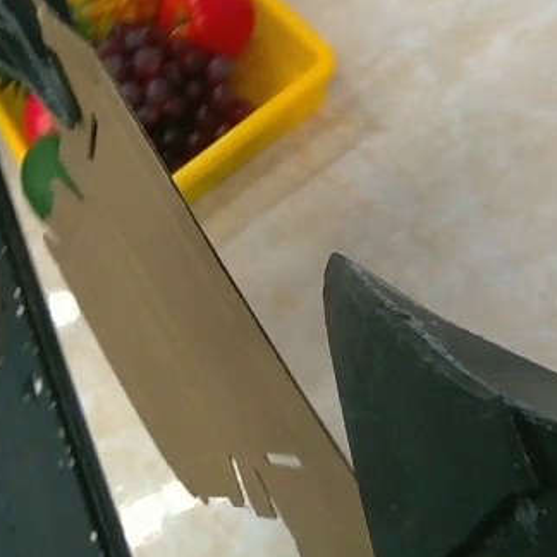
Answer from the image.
(1) Give me the range from the camera to the cardboard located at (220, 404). No need to be exact.
Solution: around 25 centimeters
(2) Left of the end effector or right of it, where's the cardboard?
Solution: right
